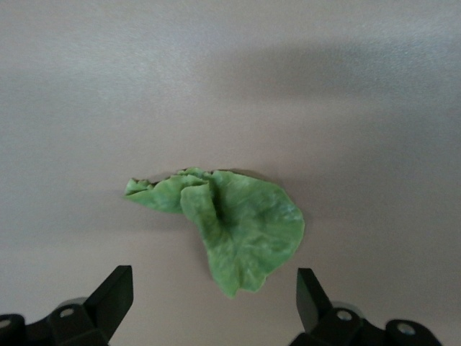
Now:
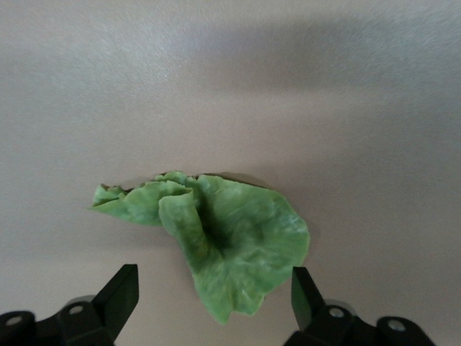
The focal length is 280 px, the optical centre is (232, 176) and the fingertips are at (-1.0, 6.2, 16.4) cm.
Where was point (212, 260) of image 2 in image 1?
[224, 241]
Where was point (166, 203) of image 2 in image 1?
[187, 192]
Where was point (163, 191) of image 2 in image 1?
[184, 183]
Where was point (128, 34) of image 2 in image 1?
[161, 59]
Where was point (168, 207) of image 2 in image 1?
[189, 196]
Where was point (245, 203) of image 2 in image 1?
[251, 194]
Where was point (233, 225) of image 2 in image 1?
[241, 212]
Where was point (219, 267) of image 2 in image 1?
[229, 248]
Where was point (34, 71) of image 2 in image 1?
[85, 86]
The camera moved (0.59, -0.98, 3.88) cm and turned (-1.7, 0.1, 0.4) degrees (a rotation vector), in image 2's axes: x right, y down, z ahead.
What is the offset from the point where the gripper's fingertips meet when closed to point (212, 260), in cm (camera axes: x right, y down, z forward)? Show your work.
Match in image 1: (224, 241)
Lens distortion: small
With the camera's turn undone = (224, 241) rotated by (1.7, -0.1, -0.4) degrees = (224, 232)
Shift in y = 232 - 260 = -28 px
Pixels from centre = 232 - 176 = 56 px
Depth = (focal length · move down - pixels from centre · move ahead) / shift = (280 · (-0.98) - 56 · 3.88) / (-28) = (-274.4 - 217.28) / (-28) = -491.68 / (-28) = 17.6 cm
Right of the camera = (x - centre x) · depth / focal length = (212 - 232) · 17.6 / 280 = -1.3 cm
Down from the camera = (y - centre y) · depth / focal length = (260 - 176) · 17.6 / 280 = 5.3 cm
From the fingertips = (right, down, depth) - fingertips = (-1.3, 5.3, 17.6) - (-1.0, 6.2, 16.4) = (-0.3, -0.9, 1.2) cm
Between the fingers? maybe
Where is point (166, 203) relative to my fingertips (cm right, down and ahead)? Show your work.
Match in image 1: (187, 192)
Lens distortion: small
With the camera's turn undone = (187, 192) rotated by (1.7, -0.1, -0.4) degrees = (187, 184)
Shift in x = 187 - 166 = 21 px
Pixels from centre = 187 - 232 = -45 px
Depth = (focal length · move right - pixels from centre · move ahead) / shift = (280 · 0.59 - (-45) · 3.88) / 21 = (165.2 - (-174.6)) / 21 = 339.8 / 21 = 16.2 cm
Right of the camera = (x - centre x) · depth / focal length = (166 - 232) · 16.2 / 280 = -3.8 cm
Down from the camera = (y - centre y) · depth / focal length = (203 - 176) · 16.2 / 280 = 1.6 cm
From the fingertips = (right, down, depth) - fingertips = (-3.8, 1.6, 16.2) - (-1.0, 6.2, 16.4) = (-2.8, -4.6, -0.2) cm
Between the fingers? no
